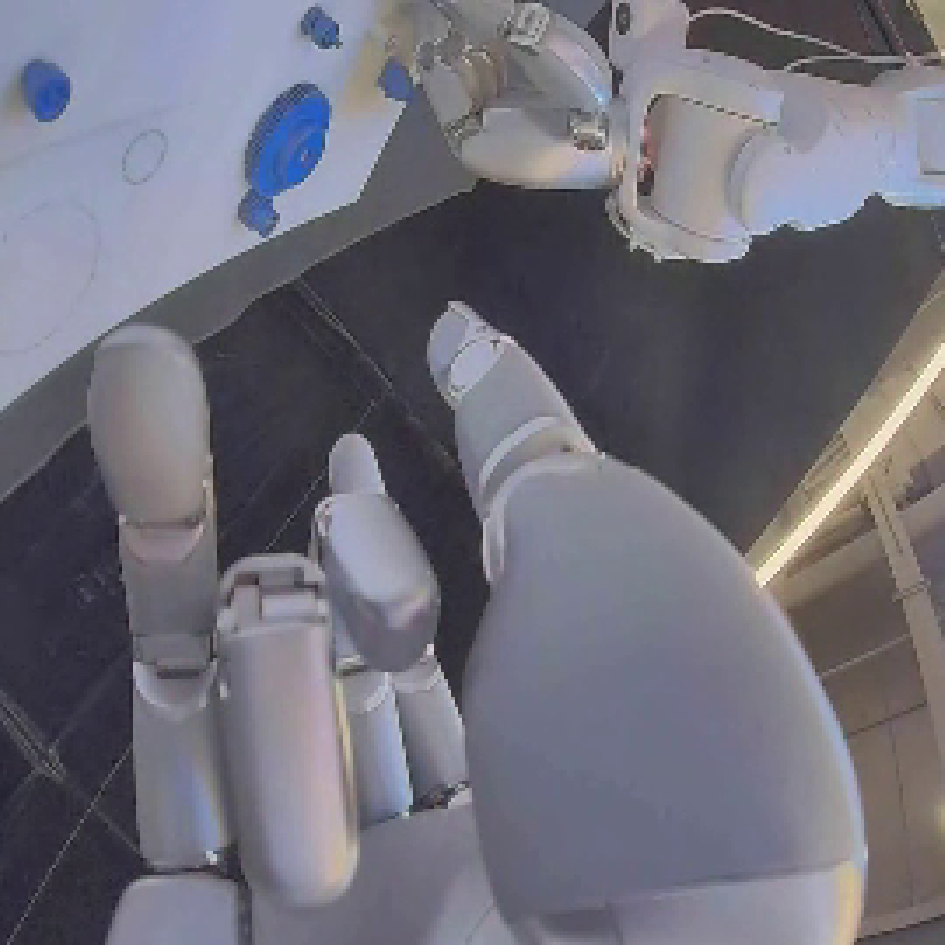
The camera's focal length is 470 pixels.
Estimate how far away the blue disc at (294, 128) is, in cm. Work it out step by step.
Actual span ~ 6.1 cm
Edge pixels: (260, 199), (314, 89)
Apparent span = sqrt((314 - 260)**2 + (199 - 89)**2) = 123 px
Depth = focal length * actual span / apparent span = 470 * 6.1 / 123 = 23.3 cm
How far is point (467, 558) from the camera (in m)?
0.949
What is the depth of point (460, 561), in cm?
94.0
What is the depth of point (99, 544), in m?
0.565
